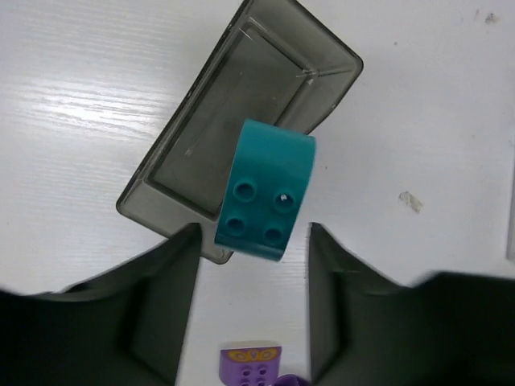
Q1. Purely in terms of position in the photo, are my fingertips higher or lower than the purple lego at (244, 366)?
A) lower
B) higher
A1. B

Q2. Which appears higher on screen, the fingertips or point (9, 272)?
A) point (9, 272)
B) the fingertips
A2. B

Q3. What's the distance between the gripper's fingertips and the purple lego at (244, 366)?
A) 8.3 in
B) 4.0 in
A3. A

